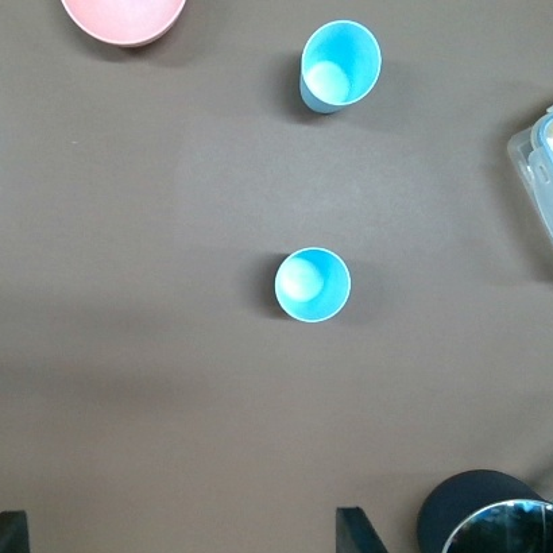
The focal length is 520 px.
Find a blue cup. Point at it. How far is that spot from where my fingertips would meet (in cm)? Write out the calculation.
Where the fingertips would meet: pixel (184, 515), depth ≈ 16.4 cm
Blue cup: pixel (340, 66), depth ≈ 56.9 cm
Forward = object depth − fingertip depth = 56.9 − 16.4 = 40.5 cm
Right of the fingertips ≈ 14.4 cm
Down from the fingertips ≈ -34.4 cm
Distance = √(forward² + right² + down²) = √(40.5² + 14.4² + (-34.4)²) = 55.1 cm
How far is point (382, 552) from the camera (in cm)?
12.2
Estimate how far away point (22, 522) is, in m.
0.145
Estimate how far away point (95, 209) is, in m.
0.605
